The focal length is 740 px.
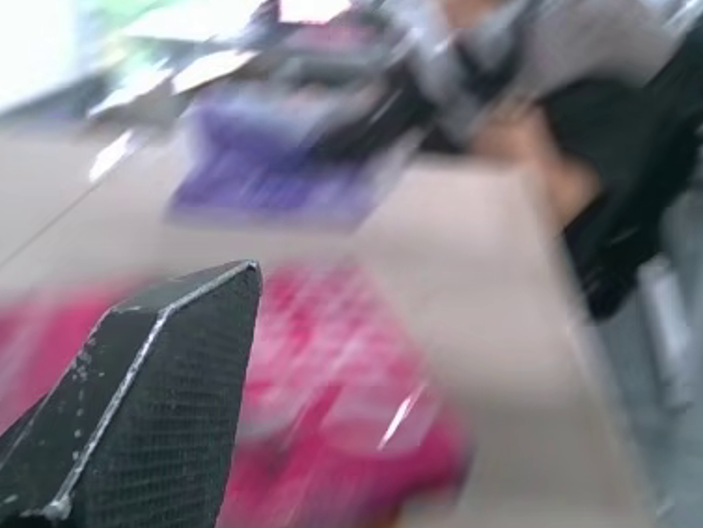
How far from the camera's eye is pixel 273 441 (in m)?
0.28

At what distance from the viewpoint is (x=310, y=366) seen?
1.055ft

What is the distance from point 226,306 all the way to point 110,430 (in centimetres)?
2.9

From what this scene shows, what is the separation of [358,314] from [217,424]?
0.27m

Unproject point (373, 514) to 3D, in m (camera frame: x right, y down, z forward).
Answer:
(0.009, 0.091, 0.271)

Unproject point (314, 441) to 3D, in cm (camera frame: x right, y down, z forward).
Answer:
(-1.3, 6.6, 28.0)

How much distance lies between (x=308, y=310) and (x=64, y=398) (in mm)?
293

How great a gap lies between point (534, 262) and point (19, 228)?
0.38 meters

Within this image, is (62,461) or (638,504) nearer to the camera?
(62,461)

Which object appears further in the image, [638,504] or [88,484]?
[638,504]

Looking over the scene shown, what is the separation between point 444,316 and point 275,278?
5.26 inches

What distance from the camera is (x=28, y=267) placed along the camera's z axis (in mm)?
522

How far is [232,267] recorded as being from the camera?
0.320 feet

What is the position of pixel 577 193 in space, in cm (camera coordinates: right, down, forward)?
(26.9, -8.5, 85.3)

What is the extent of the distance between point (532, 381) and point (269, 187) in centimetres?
29.2

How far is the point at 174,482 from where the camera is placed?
7.5cm

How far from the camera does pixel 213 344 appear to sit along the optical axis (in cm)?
8.7

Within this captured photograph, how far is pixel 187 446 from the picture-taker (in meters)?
0.08

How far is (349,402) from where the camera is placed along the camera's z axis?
30.0cm

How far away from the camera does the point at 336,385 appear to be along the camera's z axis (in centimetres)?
31.0
